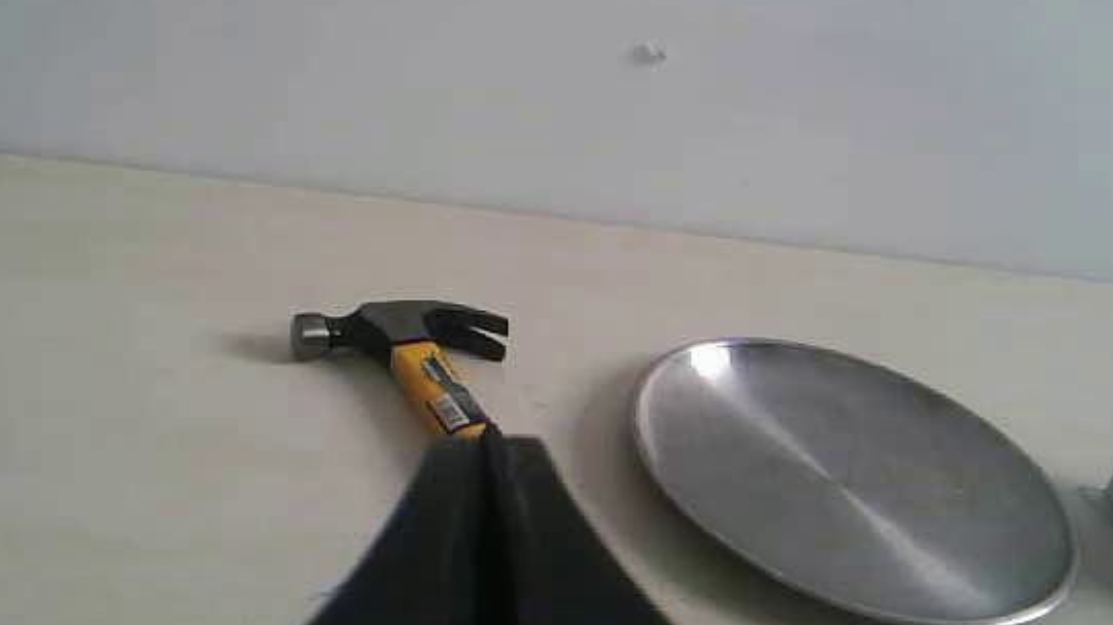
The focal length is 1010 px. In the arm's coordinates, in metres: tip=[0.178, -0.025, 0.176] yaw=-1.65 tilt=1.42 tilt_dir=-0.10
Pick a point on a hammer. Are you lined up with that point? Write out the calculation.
Hammer: pixel (408, 340)
Going straight down, the gripper lands: below the picture
Error right in the picture ≈ -0.010 m
Error up in the picture ≈ 0.321 m
Picture right, in the arm's axes = (cos(yaw), sin(yaw)) = (cos(-1.65), sin(-1.65)) = (-0.079, -0.997)
Picture up, in the arm's axes = (-sin(yaw), cos(yaw)) = (0.997, -0.079)
Move = error right × picture right + error up × picture up = -0.010 × (-0.079, -0.997) + 0.321 × (0.997, -0.079) = (0.321, -0.015) m
New position = tip + move = (0.178, -0.025) + (0.321, -0.015) = (0.499, -0.040) m
Length of the move = √(0.321² + (-0.015)²) = 0.321 m
Lined up (within 0.02 m)? 0.321 ≥ 0.02, so no
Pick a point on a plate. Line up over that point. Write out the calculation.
Plate: pixel (850, 482)
Going straight down, the gripper lands: below the picture
Error right in the picture ≈ 0.206 m
Error up in the picture ≈ 0.278 m
Picture right, in the arm's axes = (cos(yaw), sin(yaw)) = (cos(-1.65), sin(-1.65)) = (-0.079, -0.997)
Picture up, in the arm's axes = (-sin(yaw), cos(yaw)) = (0.997, -0.079)
Move = error right × picture right + error up × picture up = 0.206 × (-0.079, -0.997) + 0.278 × (0.997, -0.079) = (0.261, -0.227) m
New position = tip + move = (0.178, -0.025) + (0.261, -0.227) = (0.439, -0.252) m
Length of the move = √(0.261² + (-0.227)²) = 0.346 m
Lined up before the move (within 0.02 m)? 0.346 ≥ 0.02, so no
